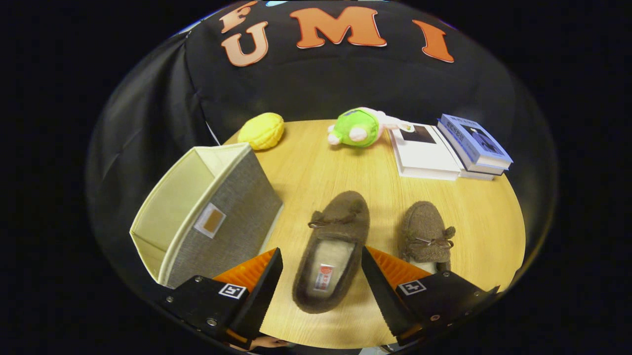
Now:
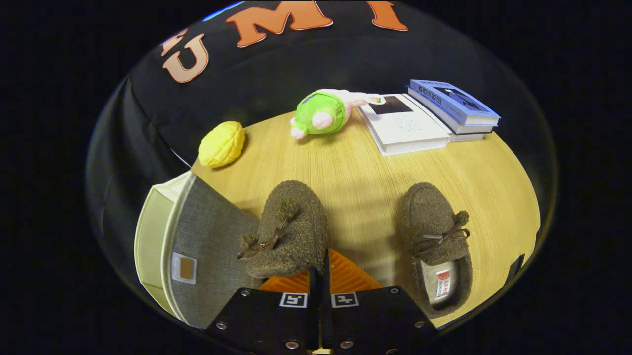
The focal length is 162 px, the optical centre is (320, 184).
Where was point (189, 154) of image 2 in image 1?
[221, 131]
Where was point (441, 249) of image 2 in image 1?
[428, 250]
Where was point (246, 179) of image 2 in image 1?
[276, 167]
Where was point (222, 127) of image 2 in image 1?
[267, 117]
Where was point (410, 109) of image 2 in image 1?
[433, 141]
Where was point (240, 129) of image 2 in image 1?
[282, 122]
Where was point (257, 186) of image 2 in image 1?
[286, 174]
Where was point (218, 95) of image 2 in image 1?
[268, 86]
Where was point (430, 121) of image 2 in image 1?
[448, 154]
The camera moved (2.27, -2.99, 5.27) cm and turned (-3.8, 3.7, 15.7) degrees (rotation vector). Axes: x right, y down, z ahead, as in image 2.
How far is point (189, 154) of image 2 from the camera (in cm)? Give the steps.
Match in image 1: (221, 131)
Lens distortion: too large to triangulate
Estimated depth ≈ 75.0 cm
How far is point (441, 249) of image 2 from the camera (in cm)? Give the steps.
Match in image 1: (428, 250)
Lens distortion: too large to triangulate
Estimated depth ≈ 12.2 cm
